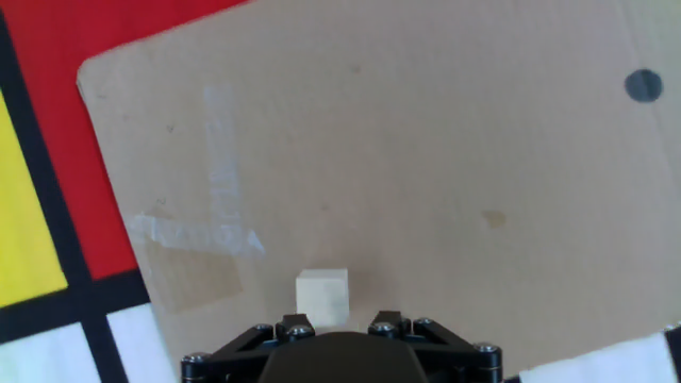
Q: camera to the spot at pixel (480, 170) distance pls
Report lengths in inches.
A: 13.0 in.
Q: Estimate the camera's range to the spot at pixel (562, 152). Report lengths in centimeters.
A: 32.8 cm.
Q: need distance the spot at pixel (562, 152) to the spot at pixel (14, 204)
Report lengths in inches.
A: 15.1 in.
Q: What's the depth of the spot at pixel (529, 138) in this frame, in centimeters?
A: 32.8 cm.
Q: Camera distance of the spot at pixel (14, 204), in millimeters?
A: 339 mm.
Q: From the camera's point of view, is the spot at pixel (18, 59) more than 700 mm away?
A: No.
